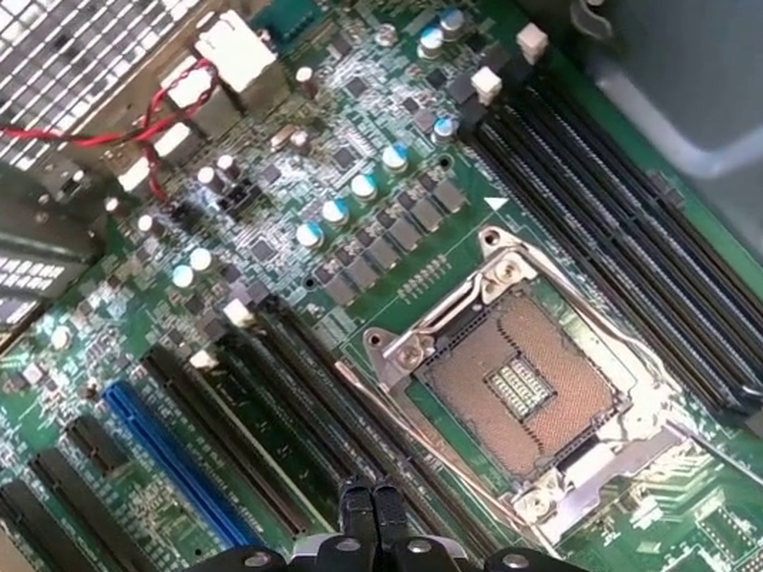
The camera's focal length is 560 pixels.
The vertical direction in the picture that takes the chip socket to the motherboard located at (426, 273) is up.
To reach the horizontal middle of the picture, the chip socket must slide left.
